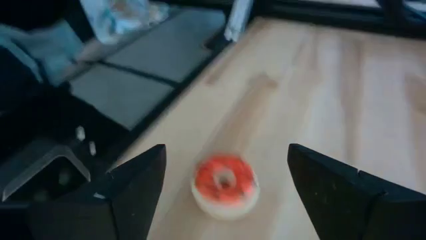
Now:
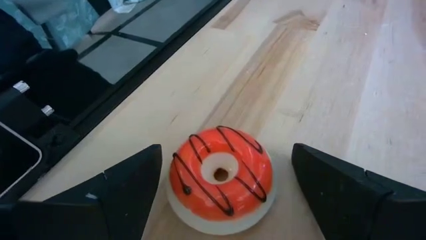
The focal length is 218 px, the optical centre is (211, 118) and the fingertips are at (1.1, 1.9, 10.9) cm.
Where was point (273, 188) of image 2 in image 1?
[254, 194]
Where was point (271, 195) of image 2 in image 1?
[254, 198]
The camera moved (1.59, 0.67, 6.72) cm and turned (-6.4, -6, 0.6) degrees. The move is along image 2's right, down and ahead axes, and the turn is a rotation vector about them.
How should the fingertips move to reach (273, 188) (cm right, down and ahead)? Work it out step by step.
In image 1: (254, 194)
Lens distortion: small
With the camera's turn undone = (254, 194) rotated by (6.4, 6, -0.6) degrees = (277, 169)
Shift in y = 169 - 188 = -19 px
Pixels from centre = 169 - 118 = 51 px
Depth = (focal length * move down - pixels from centre * move ahead) / shift = (218 * 0.67 - 51 * 6.72) / (-19) = (146.06 - 342.72) / (-19) = -196.66 / (-19) = 10.4 cm
Right of the camera = (x - centre x) * depth / focal length = (273 - 211) * 10.4 / 218 = 3.0 cm
Down from the camera = (y - centre y) * depth / focal length = (188 - 118) * 10.4 / 218 = 3.3 cm
From the fingertips = (right, down, depth) - fingertips = (3.0, 3.3, 10.4) - (1.1, 1.9, 10.9) = (1.9, 1.4, -0.5) cm
Would closing now pinch that exact spot? maybe
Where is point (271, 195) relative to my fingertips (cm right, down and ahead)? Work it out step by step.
In image 1: (254, 198)
Lens distortion: small
With the camera's turn undone = (254, 198) rotated by (6.4, 6, -0.6) degrees = (277, 172)
Shift in y = 172 - 195 = -23 px
Pixels from centre = 172 - 118 = 54 px
Depth = (focal length * move down - pixels from centre * move ahead) / shift = (218 * 0.67 - 54 * 6.72) / (-23) = (146.06 - 362.88) / (-23) = -216.82 / (-23) = 9.4 cm
Right of the camera = (x - centre x) * depth / focal length = (271 - 211) * 9.4 / 218 = 2.6 cm
Down from the camera = (y - centre y) * depth / focal length = (195 - 118) * 9.4 / 218 = 3.3 cm
From the fingertips = (right, down, depth) - fingertips = (2.6, 3.3, 9.4) - (1.1, 1.9, 10.9) = (1.5, 1.4, -1.5) cm
Would closing now pinch that exact spot? yes
